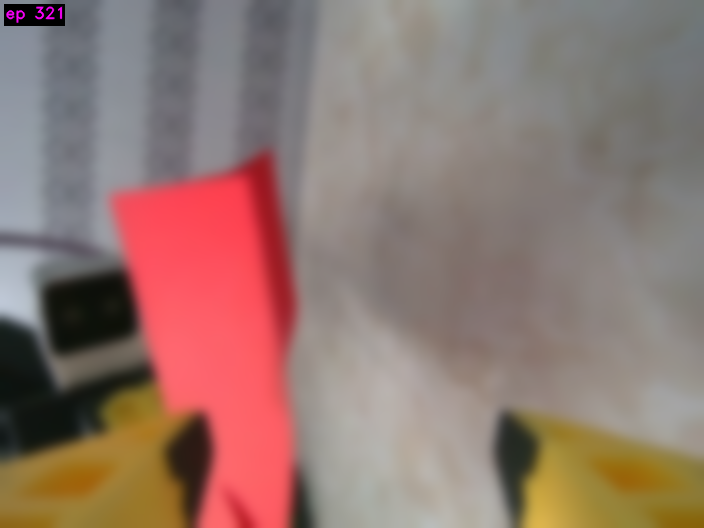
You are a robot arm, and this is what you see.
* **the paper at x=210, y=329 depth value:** 4.9 inches.
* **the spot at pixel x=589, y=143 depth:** 5.7 inches.
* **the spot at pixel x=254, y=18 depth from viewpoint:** 26.2 inches.
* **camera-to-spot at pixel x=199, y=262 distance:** 4.7 inches.
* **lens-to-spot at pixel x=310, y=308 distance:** 21.7 inches.
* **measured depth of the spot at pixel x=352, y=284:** 15.2 inches.
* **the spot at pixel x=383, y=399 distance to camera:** 11.9 inches.
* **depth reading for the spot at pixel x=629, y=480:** 2.8 inches.
